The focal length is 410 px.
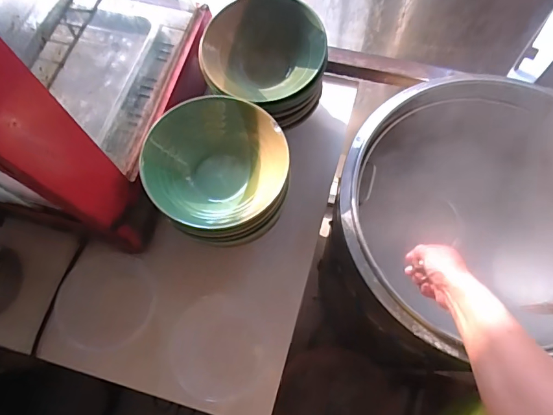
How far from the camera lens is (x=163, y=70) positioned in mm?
676

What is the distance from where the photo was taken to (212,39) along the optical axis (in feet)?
2.198

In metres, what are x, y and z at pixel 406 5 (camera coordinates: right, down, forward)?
(0.297, -0.462, 0.941)

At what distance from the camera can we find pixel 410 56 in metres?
1.035

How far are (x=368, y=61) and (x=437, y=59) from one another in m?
0.333

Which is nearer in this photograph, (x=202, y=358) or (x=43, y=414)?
(x=202, y=358)

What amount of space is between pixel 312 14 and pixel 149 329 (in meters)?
0.563

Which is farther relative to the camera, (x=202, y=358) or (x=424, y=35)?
(x=424, y=35)

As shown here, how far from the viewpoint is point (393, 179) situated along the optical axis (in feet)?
2.414

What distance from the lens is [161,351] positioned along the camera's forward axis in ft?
2.073

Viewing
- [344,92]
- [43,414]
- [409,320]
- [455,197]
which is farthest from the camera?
[43,414]

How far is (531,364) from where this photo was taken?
392mm

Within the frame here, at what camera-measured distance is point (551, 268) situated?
746 millimetres

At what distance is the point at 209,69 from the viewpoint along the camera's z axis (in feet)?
2.125

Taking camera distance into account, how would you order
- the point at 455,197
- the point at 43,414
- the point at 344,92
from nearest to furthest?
the point at 455,197 → the point at 344,92 → the point at 43,414

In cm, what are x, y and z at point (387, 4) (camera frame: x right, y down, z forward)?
(25.4, -46.6, 94.4)

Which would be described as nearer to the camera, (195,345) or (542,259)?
(195,345)

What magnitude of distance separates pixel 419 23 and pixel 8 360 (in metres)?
1.087

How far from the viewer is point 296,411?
1.183 meters

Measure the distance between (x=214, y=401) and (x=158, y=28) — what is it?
23.74 inches

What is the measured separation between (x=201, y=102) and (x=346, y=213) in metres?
0.276

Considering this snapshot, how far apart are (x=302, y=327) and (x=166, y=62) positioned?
2.825ft

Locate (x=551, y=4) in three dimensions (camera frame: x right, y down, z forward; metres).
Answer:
(0.690, -0.510, 1.023)
